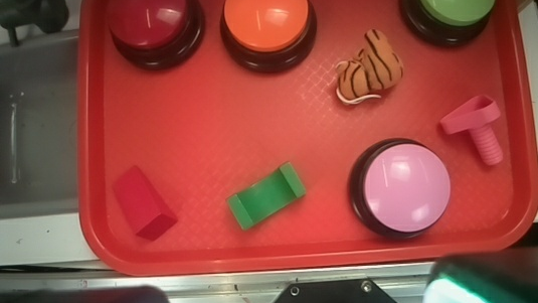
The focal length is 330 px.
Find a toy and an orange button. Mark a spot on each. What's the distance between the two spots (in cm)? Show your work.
Toy: at (376, 68), depth ≈ 29.4 cm
Orange button: at (266, 5), depth ≈ 28.4 cm
Difference across the image ≈ 11.0 cm
Depth difference = 29.4 - 28.4 = 1.0 cm
Distance = sqrt(difference across the image^2 + depth difference^2) = sqrt(11.0^2 + 1.0^2) = 11.0 cm
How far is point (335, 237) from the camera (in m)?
0.307
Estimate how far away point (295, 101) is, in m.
0.317
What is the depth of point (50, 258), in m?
0.310
